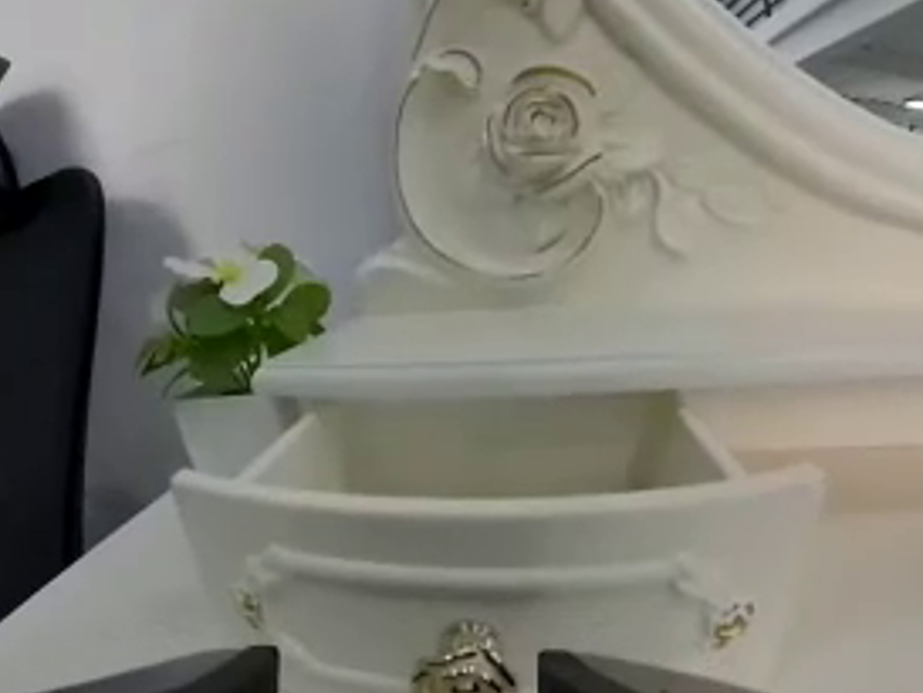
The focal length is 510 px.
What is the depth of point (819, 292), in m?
0.241
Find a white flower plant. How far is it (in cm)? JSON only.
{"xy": [248, 305], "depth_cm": 22.4}
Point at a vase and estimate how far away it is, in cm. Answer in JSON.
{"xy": [224, 431], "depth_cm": 25.8}
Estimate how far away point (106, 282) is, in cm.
46.4
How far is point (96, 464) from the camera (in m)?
0.559
